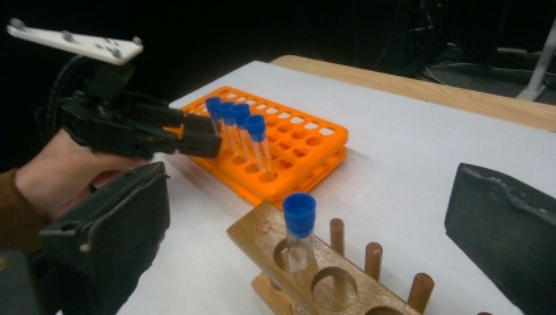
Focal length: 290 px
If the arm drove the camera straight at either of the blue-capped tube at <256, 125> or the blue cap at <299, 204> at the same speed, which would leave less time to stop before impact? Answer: The blue cap.
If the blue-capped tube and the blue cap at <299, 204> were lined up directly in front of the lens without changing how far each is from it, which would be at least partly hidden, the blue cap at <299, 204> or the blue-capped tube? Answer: The blue-capped tube.
